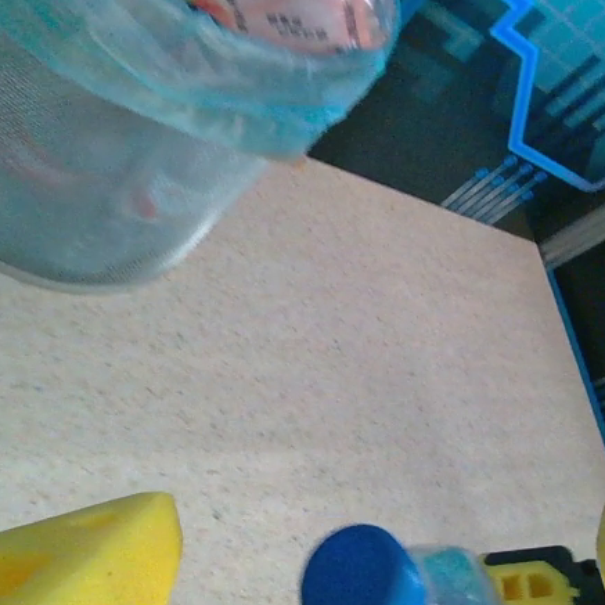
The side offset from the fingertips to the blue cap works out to 0.6 cm left.
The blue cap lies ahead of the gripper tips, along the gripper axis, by 2.1 cm.
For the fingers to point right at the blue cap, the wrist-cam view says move down.
